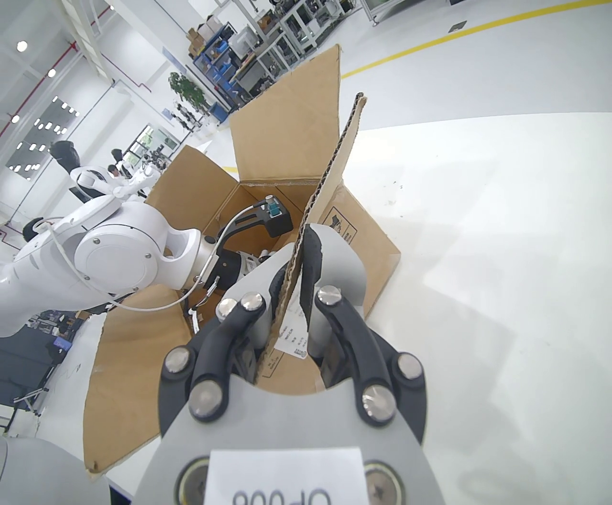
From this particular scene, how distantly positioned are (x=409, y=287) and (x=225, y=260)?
245mm

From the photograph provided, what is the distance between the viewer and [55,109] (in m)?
5.46

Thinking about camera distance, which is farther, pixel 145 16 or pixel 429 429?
pixel 145 16

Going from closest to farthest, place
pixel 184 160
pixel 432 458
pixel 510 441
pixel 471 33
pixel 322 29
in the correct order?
pixel 510 441, pixel 432 458, pixel 184 160, pixel 471 33, pixel 322 29

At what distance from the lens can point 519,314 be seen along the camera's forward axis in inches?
8.35

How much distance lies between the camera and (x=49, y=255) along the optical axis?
0.724 feet

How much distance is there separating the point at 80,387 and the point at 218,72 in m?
6.38

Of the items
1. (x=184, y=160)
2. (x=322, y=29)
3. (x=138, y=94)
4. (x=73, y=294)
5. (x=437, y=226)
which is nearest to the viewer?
(x=73, y=294)

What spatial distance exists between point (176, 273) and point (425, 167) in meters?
0.41

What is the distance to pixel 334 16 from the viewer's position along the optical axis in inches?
154.83

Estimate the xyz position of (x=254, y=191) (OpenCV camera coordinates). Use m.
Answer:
(-0.081, -0.097, 0.420)

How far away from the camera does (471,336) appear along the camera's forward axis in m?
0.23

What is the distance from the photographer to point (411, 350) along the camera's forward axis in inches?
10.28

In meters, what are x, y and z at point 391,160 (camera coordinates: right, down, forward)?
(0.182, -0.165, 0.444)

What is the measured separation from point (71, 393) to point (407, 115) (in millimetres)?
5012

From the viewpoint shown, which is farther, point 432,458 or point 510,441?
point 432,458

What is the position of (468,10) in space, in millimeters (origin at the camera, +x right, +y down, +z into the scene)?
(1348, -1849, 1583)

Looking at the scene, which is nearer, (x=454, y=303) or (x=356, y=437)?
(x=356, y=437)

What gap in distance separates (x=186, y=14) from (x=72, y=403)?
7716 millimetres

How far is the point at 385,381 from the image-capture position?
0.06 meters

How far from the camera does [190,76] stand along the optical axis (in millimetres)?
5472

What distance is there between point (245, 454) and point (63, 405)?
488.5cm

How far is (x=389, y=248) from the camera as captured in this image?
29.0 cm
